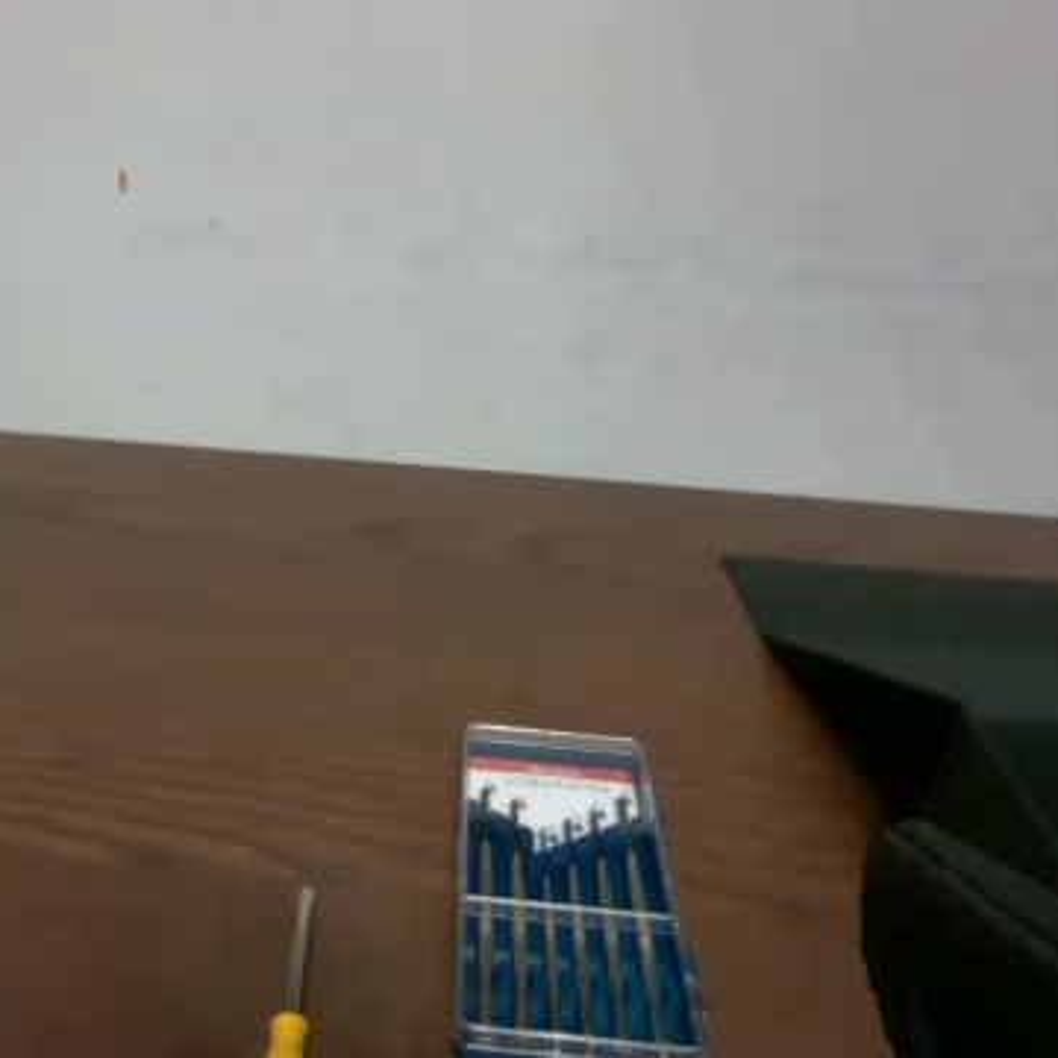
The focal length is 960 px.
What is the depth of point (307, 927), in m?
0.305
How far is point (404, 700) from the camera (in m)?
0.414
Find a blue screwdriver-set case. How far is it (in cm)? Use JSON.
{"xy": [577, 971], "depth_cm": 28.0}
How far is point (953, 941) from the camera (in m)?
0.080
